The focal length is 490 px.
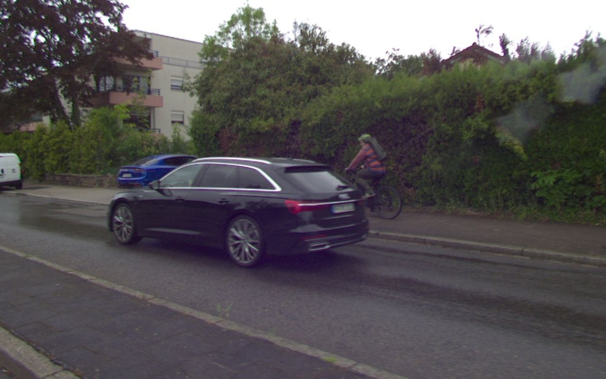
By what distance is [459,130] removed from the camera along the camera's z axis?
34.1 feet

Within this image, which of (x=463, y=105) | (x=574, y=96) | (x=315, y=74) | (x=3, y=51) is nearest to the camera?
(x=574, y=96)

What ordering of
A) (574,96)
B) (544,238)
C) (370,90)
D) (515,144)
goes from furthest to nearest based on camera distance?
(370,90) → (515,144) → (574,96) → (544,238)

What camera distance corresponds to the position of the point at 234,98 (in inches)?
605

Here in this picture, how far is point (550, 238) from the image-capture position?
7.88 m

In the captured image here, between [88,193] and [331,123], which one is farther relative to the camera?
[88,193]

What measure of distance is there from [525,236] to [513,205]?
6.99 feet

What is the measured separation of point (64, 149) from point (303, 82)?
15.1 m

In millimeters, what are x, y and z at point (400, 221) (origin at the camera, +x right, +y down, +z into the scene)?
(1232, 385, 6218)

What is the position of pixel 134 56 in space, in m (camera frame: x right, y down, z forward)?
(-10.13, -7.73, 28.75)

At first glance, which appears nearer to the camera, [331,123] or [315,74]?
[331,123]

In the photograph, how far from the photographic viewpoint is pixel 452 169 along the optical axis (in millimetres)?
10768

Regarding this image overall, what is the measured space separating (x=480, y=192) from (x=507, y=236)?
7.85 feet

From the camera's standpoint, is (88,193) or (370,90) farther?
(88,193)

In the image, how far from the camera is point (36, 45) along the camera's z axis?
25.7m

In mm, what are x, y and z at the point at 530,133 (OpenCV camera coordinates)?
(4525, -1085, 9626)

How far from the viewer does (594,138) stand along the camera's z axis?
29.1 ft

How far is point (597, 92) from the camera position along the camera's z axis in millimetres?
8677

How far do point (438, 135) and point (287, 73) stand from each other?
18.9ft

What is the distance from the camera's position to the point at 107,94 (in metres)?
33.4

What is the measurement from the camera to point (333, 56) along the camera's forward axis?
1472 centimetres

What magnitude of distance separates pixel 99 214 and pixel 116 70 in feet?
73.3

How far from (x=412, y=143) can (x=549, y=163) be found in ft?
9.55
